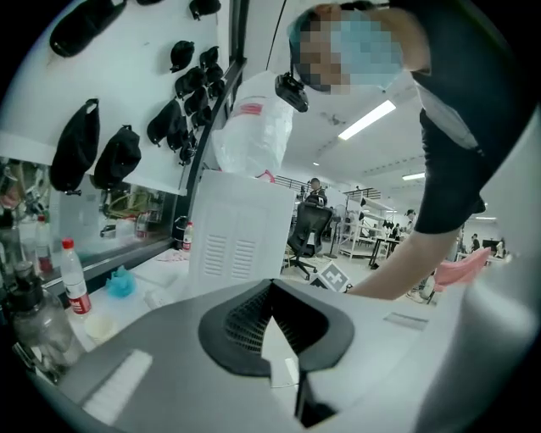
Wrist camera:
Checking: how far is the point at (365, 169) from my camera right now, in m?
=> 3.47 m.
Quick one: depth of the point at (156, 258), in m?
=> 0.56 m.
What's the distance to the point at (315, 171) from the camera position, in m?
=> 4.45 m.
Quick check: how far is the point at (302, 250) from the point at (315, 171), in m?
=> 3.75 m.
